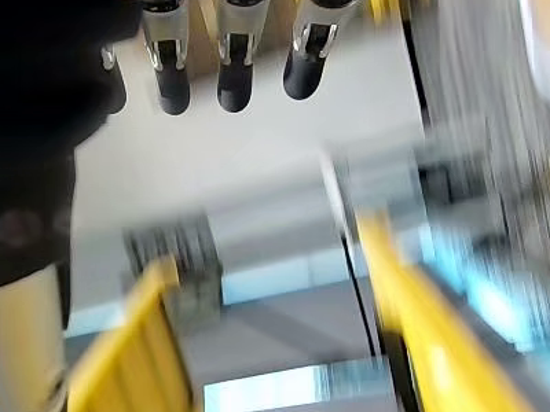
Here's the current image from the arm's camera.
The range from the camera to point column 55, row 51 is 1.6 in.
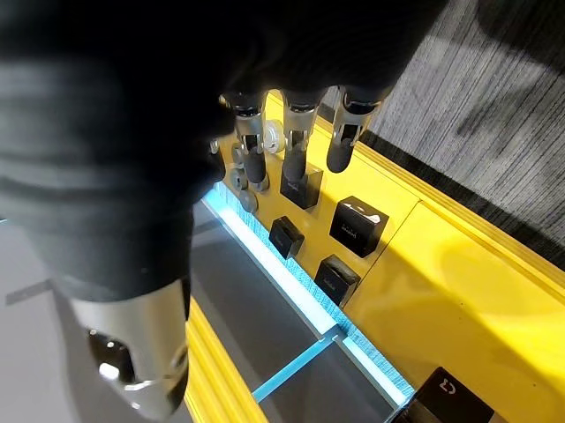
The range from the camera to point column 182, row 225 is 2.7 in.
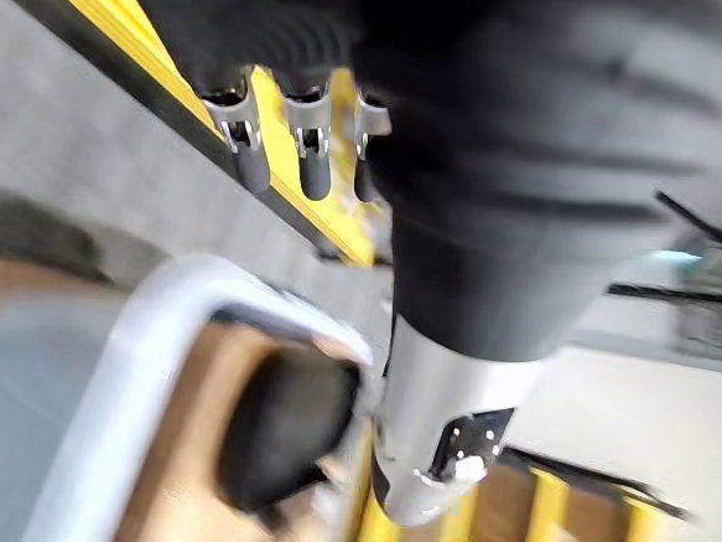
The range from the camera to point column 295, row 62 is 3.6 in.
